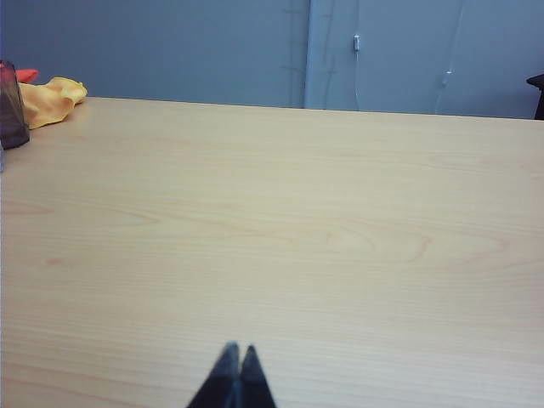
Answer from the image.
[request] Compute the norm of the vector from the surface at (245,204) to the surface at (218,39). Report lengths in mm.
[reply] 1637
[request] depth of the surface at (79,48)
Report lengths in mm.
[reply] 1863
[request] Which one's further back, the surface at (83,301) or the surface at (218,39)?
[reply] surface at (218,39)
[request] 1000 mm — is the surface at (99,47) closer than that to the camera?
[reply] nope
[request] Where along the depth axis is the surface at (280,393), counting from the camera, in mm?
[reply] 241
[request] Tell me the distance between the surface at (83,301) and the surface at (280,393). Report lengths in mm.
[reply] 171
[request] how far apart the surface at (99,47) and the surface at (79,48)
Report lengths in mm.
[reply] 101
